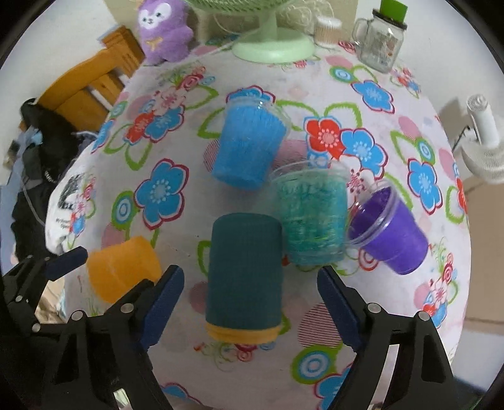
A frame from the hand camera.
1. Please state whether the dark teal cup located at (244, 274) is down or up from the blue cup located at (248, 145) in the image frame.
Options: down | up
down
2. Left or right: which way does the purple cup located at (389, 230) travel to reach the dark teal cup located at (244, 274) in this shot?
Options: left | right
left
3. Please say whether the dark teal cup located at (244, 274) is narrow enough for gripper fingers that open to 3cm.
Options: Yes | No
No
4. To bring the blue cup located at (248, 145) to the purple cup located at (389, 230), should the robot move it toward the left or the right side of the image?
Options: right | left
right
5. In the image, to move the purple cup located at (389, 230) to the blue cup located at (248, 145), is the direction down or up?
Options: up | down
up
